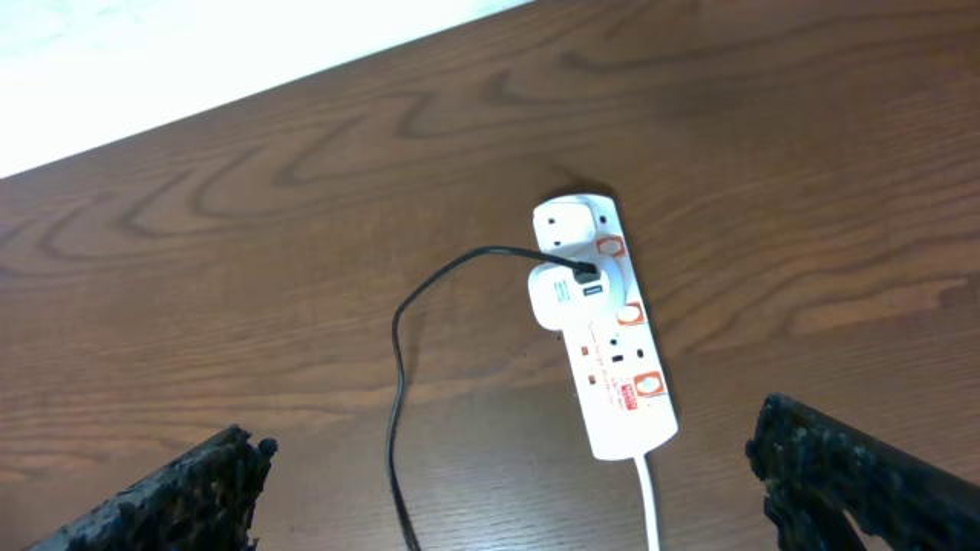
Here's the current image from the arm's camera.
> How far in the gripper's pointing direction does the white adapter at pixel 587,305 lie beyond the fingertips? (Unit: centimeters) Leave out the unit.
24.7
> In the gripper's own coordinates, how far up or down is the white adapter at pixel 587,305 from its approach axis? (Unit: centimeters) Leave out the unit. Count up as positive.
-9.9
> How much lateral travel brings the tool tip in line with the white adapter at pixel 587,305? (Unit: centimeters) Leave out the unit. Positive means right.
7.2
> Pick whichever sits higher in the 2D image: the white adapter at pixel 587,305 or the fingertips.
the white adapter at pixel 587,305
